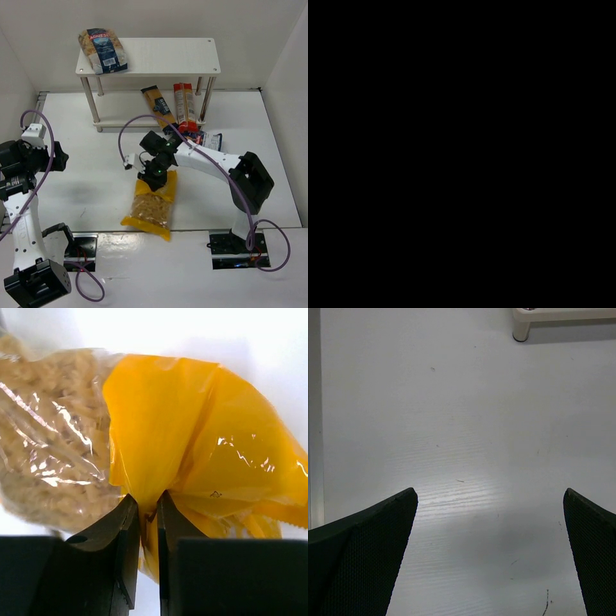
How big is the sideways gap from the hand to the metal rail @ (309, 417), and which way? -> left by 0.254 m
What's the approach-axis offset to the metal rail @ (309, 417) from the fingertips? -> 0.182 m
